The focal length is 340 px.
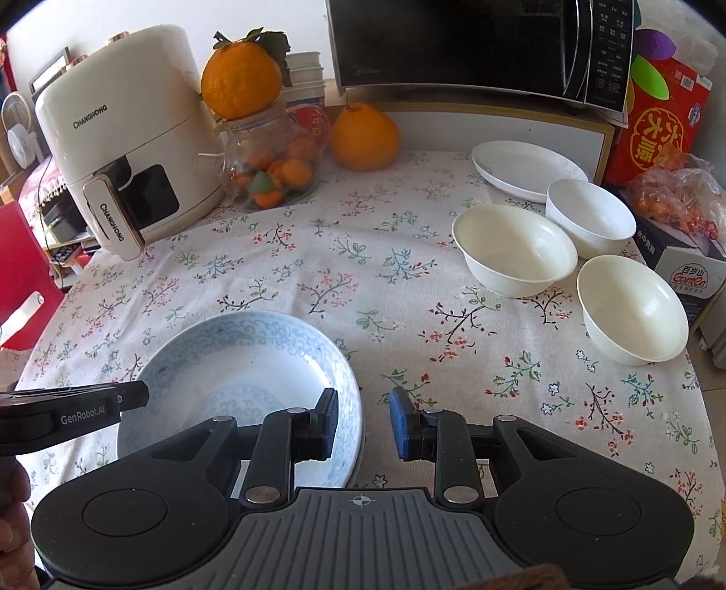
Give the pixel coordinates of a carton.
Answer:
[685, 268]

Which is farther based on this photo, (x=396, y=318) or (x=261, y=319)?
(x=396, y=318)

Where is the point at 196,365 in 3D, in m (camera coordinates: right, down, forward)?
(-0.117, 0.035, 0.215)

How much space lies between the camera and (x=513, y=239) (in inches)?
12.41

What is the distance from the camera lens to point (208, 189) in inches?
16.25

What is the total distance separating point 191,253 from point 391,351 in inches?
11.21

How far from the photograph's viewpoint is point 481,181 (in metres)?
0.423

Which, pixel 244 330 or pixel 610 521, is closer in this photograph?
pixel 610 521

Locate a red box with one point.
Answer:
(658, 123)

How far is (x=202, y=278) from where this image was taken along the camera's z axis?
344 millimetres

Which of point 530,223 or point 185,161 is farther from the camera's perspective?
point 185,161

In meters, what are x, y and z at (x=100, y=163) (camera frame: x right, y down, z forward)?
(-0.327, -0.188, 0.296)

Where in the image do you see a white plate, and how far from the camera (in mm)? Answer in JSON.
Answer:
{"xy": [526, 168], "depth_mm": 451}

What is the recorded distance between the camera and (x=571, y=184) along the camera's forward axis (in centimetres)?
32.8

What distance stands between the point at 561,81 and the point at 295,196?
1.419 feet

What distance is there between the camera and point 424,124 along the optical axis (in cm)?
48.5

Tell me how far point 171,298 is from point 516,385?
0.349 metres

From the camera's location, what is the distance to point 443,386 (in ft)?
0.781

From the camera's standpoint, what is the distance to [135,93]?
0.267 metres

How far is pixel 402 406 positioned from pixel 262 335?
162 millimetres

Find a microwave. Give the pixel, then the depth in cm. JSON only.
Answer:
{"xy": [476, 46], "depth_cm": 34.3}
